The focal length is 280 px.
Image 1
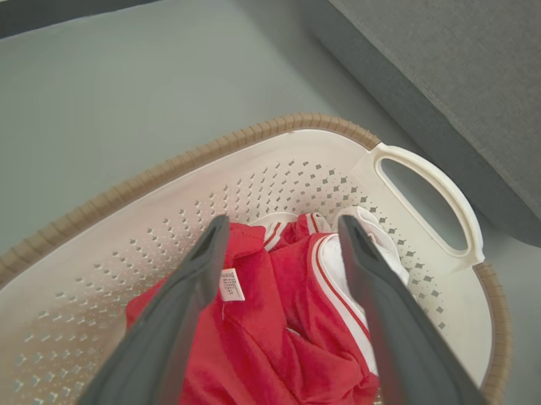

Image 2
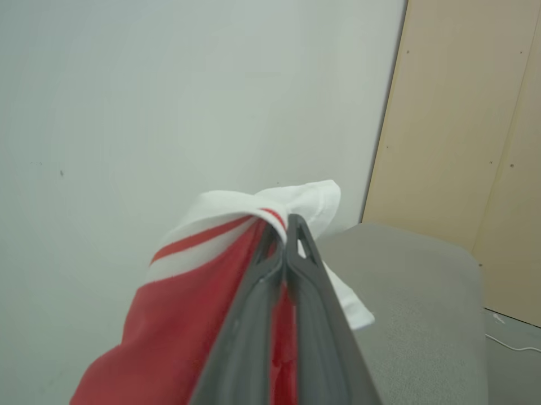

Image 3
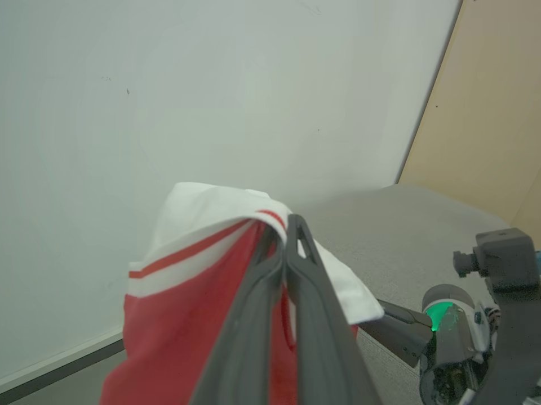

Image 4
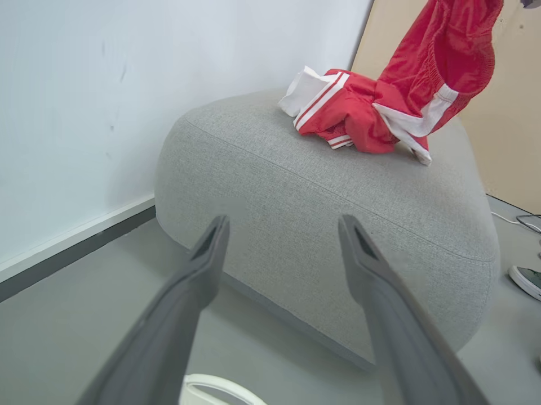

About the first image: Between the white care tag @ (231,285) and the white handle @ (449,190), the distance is 7.0 in.
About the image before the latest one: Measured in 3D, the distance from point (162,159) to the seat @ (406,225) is 25.3 in.
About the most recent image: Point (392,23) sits 46.9 in from the camera.
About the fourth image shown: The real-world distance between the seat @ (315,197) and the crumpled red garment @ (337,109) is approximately 4.9 in.
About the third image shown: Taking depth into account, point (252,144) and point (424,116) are 42.6 in apart.
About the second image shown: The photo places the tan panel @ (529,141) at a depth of 43.0 in.
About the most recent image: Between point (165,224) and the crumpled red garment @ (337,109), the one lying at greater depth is point (165,224).
